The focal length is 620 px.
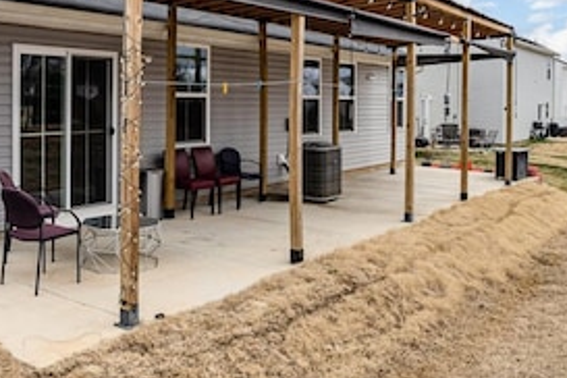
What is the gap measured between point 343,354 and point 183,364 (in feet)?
4.72

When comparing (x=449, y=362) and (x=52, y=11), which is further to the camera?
(x=52, y=11)

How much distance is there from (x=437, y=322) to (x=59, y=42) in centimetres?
507

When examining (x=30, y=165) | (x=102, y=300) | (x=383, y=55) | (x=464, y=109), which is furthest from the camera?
(x=383, y=55)

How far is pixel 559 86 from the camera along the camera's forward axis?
35662mm

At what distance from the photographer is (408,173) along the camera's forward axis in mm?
8613

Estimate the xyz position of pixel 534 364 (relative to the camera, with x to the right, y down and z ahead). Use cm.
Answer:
(192, 133, 532)

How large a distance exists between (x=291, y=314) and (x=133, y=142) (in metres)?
1.89

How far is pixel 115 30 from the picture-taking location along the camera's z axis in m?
7.24

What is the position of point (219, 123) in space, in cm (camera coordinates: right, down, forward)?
(-108, -108, 998)

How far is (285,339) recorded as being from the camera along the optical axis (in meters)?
4.74

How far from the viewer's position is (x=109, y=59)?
298 inches

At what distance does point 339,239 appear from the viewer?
723 cm

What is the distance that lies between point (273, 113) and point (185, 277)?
6.09m

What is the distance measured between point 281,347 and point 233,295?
0.63 meters

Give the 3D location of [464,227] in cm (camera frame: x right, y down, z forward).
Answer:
(231, 45, 859)

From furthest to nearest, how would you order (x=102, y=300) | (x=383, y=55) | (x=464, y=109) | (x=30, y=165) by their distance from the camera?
(x=383, y=55) → (x=464, y=109) → (x=30, y=165) → (x=102, y=300)

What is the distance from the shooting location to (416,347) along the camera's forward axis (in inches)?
218

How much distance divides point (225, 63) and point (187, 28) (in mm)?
1348

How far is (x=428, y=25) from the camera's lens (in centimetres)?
1171

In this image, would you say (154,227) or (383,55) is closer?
(154,227)

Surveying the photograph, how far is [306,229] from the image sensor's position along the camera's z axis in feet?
25.3
